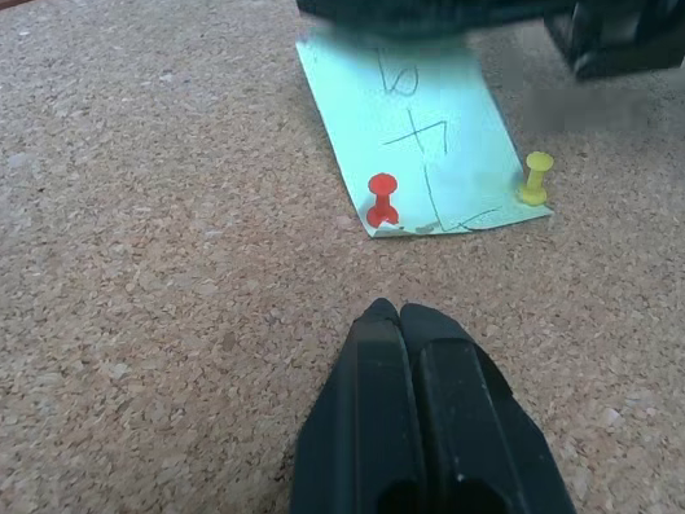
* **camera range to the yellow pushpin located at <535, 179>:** 13.3 cm
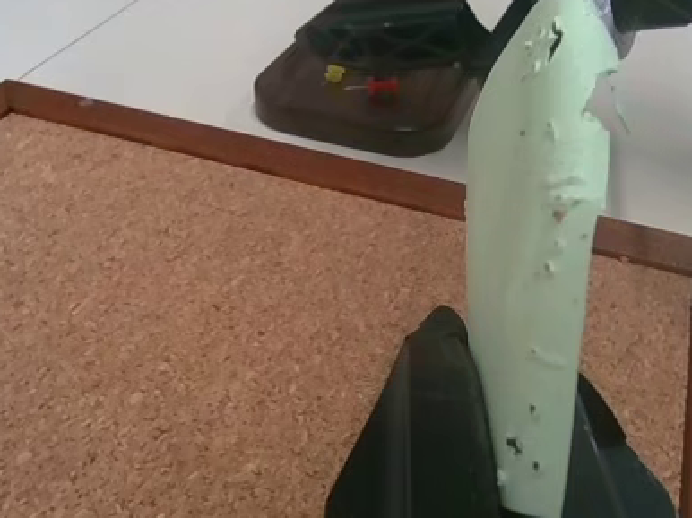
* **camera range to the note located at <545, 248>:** 6.3 cm
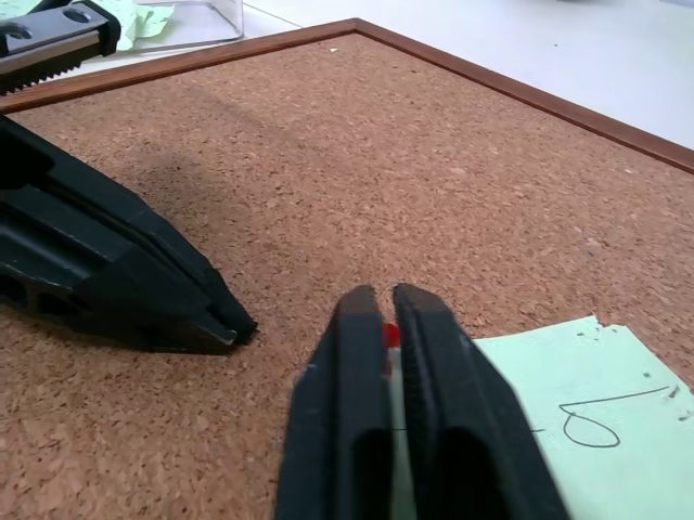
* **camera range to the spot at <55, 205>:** 8.7 cm
